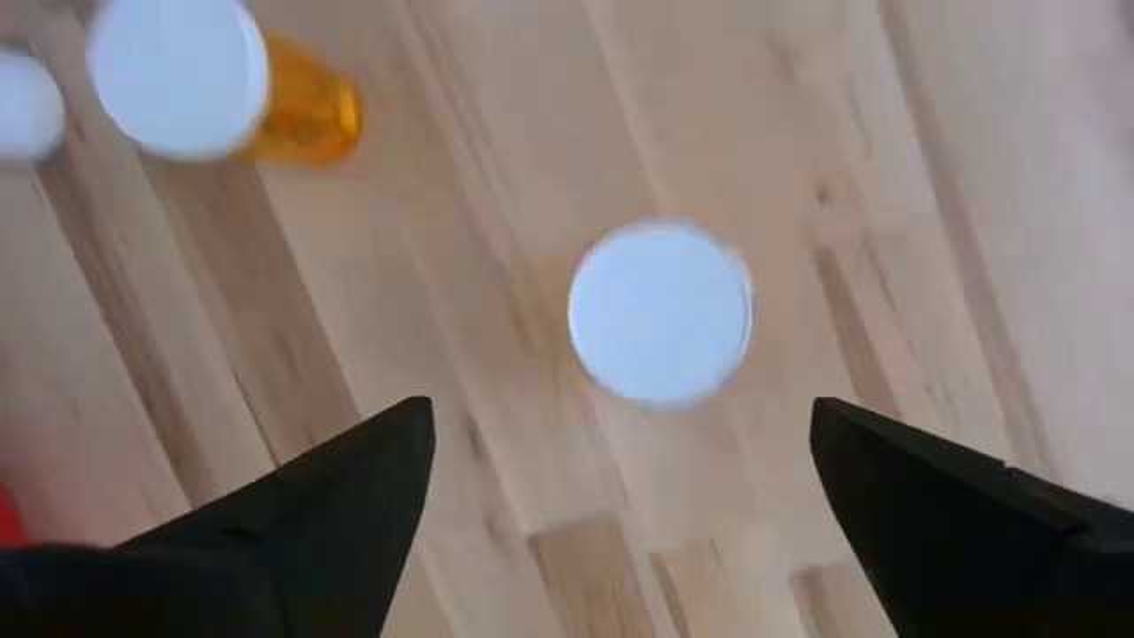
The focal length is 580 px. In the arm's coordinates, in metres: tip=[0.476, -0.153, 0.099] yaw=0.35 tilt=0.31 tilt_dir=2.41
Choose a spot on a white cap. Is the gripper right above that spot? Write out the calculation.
White cap: at (660, 312)
Spot straight below the gripper: (639, 383)
Error right in the image ≈ 0.004 m
Error up in the image ≈ 0.018 m
Image right, in the arm's axes = (cos(yaw), sin(yaw)) = (cos(0.35), sin(0.35)) = (0.939, 0.343)
Image up, in the arm's axes = (-sin(yaw), cos(yaw)) = (-0.343, 0.939)
Move = error right × image right + error up × image up = 0.004 × (0.939, 0.343) + 0.018 × (-0.343, 0.939) = (-0.002, 0.018) m
New position = tip + move = (0.476, -0.153) + (-0.002, 0.018) = (0.474, -0.135) m
Length of the move = √((-0.002)² + 0.018²) = 0.018 m
Lined up (within 0.02 m)? 0.018 < 0.02, so yes
